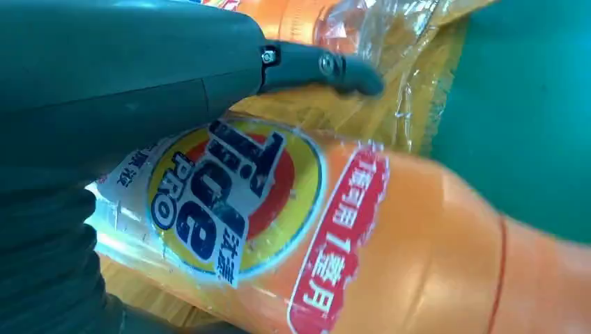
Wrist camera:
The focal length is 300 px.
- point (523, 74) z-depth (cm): 19.8
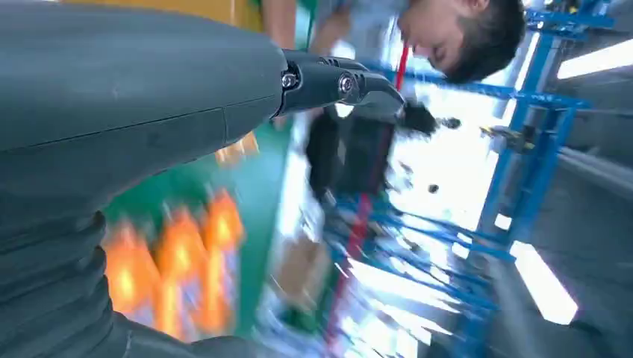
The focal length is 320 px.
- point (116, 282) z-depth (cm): 36.6
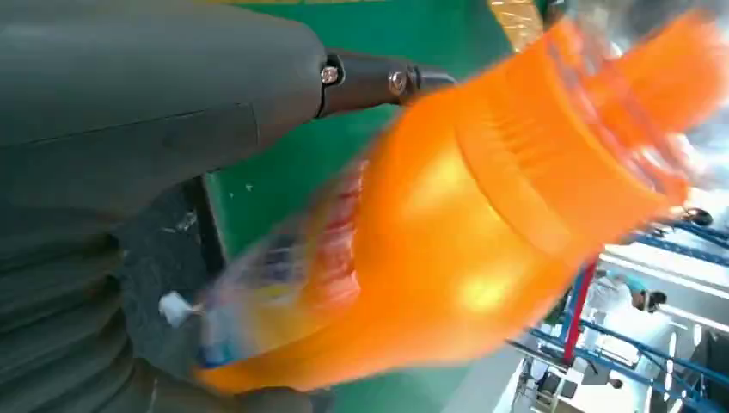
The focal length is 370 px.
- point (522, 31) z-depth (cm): 42.5
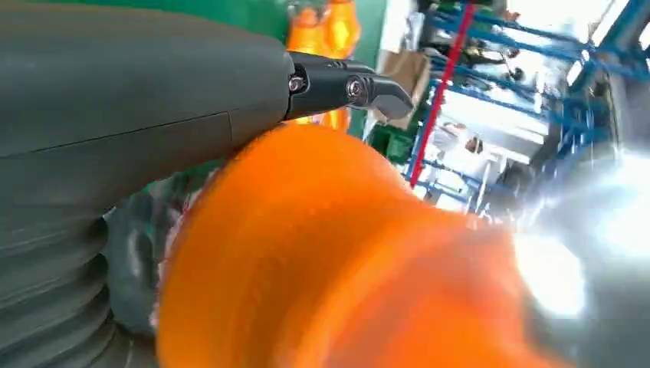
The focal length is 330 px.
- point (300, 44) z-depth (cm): 46.9
